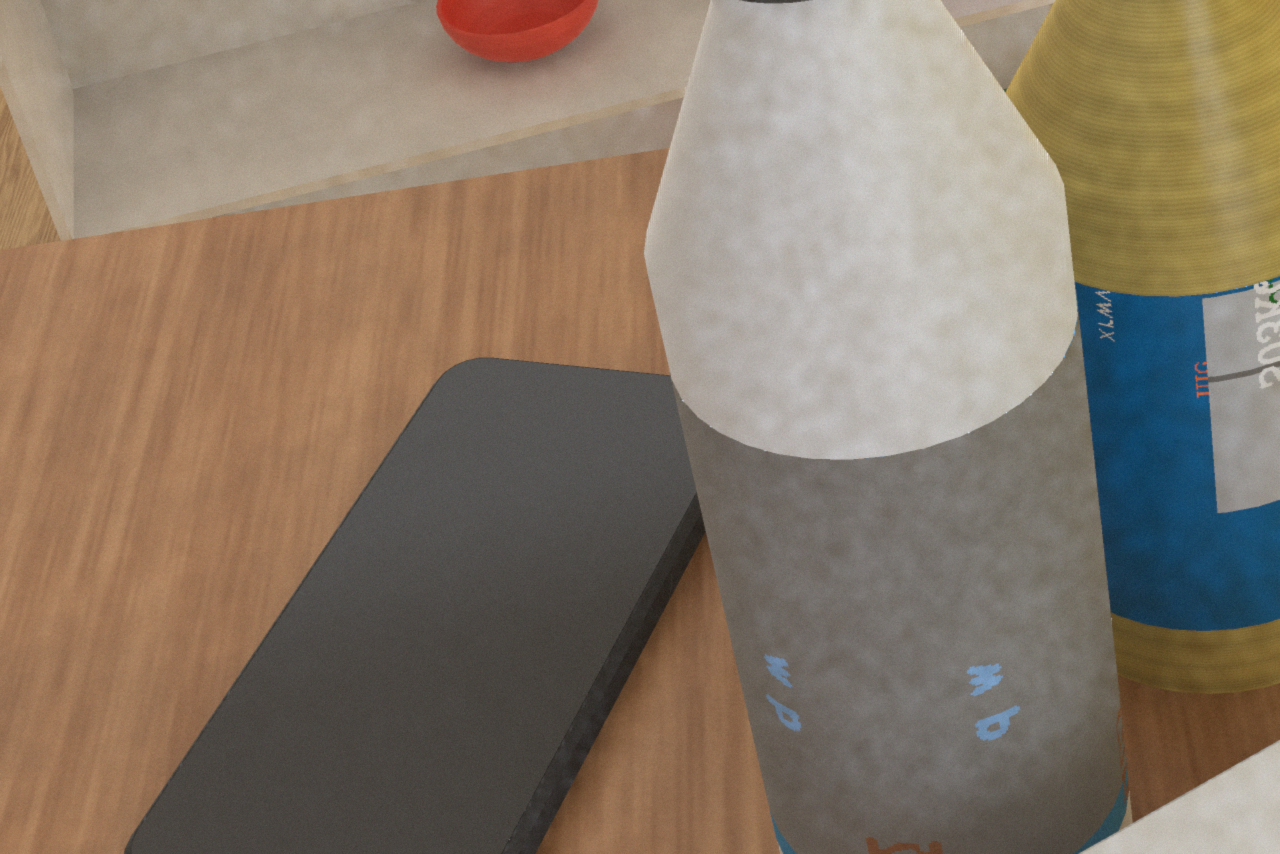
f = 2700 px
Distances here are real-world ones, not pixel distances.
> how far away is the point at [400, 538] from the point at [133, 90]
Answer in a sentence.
The actual distance between the point at [133, 90] and the point at [400, 538] is close to 47.1 inches.
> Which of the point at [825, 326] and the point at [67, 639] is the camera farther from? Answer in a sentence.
Ranking the point at [825, 326] and the point at [67, 639] by depth, the farther comes out as the point at [67, 639].
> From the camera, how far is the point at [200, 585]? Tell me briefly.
The depth of the point at [200, 585] is 21.1 inches.
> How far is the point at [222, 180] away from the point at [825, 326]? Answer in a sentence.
distance from the point at [222, 180] to the point at [825, 326] is roughly 49.4 inches
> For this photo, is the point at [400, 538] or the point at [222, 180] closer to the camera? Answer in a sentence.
Of the point at [400, 538] and the point at [222, 180], the shallower in depth is the point at [400, 538].
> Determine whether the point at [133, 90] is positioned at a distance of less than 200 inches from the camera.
yes
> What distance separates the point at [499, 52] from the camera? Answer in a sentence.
The range from the camera to the point at [499, 52] is 62.0 inches.
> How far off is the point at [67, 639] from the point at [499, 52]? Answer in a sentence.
The point at [499, 52] and the point at [67, 639] sit about 42.5 inches from each other.
